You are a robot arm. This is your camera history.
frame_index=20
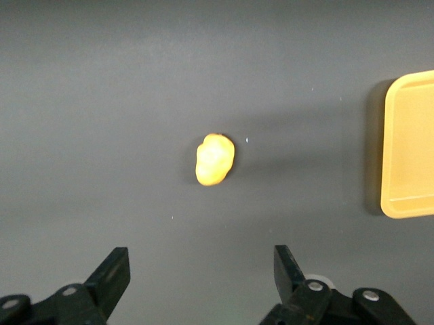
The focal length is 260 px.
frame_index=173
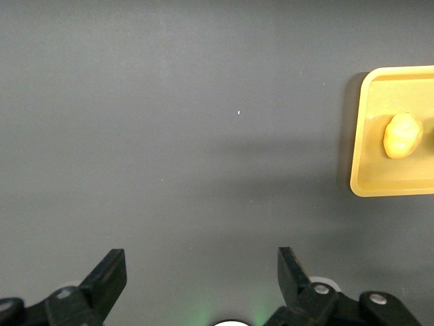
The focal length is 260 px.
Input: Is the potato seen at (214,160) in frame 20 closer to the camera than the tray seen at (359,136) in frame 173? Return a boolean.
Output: True
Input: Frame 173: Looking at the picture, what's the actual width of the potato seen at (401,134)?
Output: 6.7 cm.
